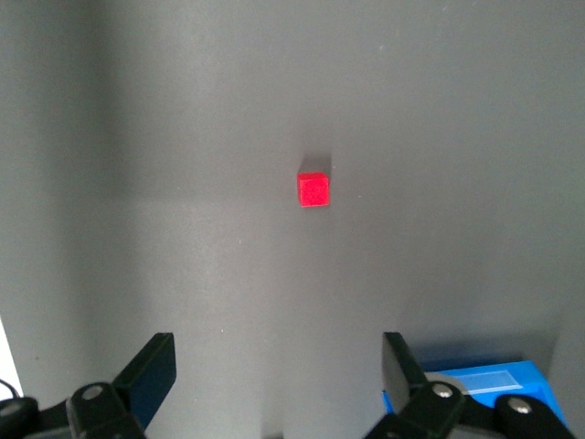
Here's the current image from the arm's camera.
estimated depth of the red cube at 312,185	43.7 centimeters
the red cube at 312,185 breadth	3.8 centimeters
